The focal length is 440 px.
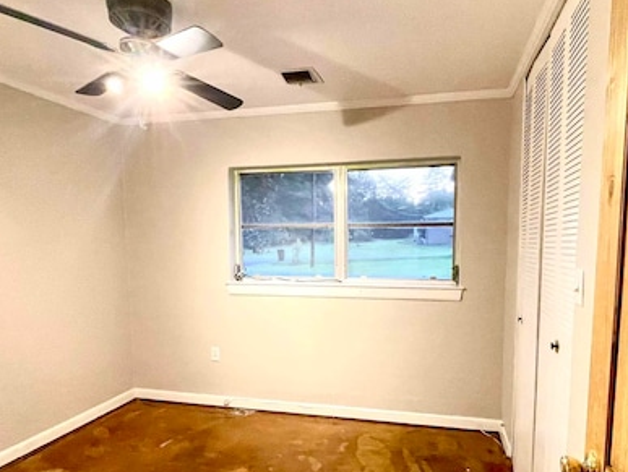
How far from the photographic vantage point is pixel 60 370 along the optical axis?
326 centimetres

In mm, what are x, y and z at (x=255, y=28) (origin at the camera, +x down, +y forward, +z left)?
(-986, 2310, 265)

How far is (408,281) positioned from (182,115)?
7.39 ft

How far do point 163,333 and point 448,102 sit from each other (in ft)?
9.72

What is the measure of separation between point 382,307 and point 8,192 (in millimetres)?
2590

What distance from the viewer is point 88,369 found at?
3.49m

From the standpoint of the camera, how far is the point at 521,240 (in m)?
2.46

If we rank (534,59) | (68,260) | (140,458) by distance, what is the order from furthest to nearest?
(68,260) → (140,458) → (534,59)

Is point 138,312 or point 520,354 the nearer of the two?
point 520,354

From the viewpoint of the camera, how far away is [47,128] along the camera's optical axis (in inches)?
131

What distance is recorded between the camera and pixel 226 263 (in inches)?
146

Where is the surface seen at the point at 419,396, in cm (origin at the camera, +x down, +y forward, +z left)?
(123, 317, -81)

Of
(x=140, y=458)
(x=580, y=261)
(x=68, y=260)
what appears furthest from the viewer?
(x=68, y=260)

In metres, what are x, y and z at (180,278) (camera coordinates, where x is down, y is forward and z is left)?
(0.39, 3.83, 1.11)

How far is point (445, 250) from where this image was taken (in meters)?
3.24

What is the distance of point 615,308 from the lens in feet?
2.39

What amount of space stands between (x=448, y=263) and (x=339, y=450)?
5.09ft

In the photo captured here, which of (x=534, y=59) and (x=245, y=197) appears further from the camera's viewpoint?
(x=245, y=197)

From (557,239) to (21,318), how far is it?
3.23 meters

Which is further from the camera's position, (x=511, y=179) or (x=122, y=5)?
(x=511, y=179)

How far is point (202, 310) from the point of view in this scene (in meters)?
3.77

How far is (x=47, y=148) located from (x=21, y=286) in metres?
0.97

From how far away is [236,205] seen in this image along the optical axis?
3.79 meters
